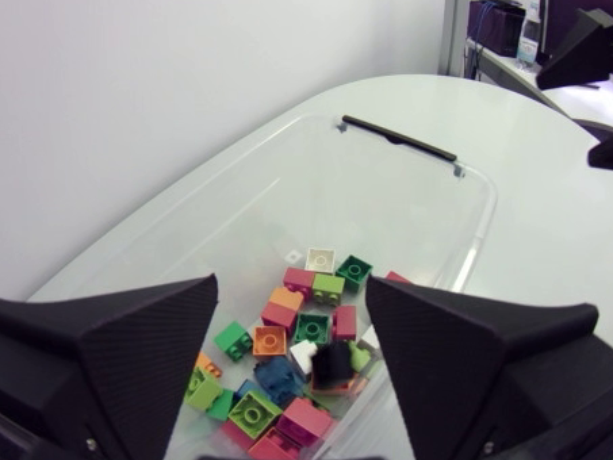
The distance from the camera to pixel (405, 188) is 256 mm.
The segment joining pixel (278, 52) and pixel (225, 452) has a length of 656 mm.
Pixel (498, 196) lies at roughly 429 mm from the camera.
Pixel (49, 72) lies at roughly 248 mm from the camera.
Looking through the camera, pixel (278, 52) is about 544 mm away.
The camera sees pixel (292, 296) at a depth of 311 mm.
